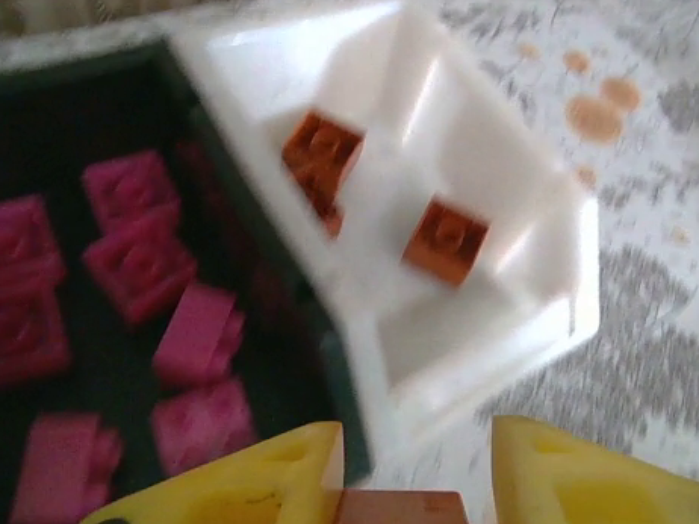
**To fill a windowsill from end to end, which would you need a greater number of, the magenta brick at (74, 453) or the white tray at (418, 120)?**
the magenta brick

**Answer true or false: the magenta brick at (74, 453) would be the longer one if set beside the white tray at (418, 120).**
false

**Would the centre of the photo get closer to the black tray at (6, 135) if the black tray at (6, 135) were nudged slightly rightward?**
yes

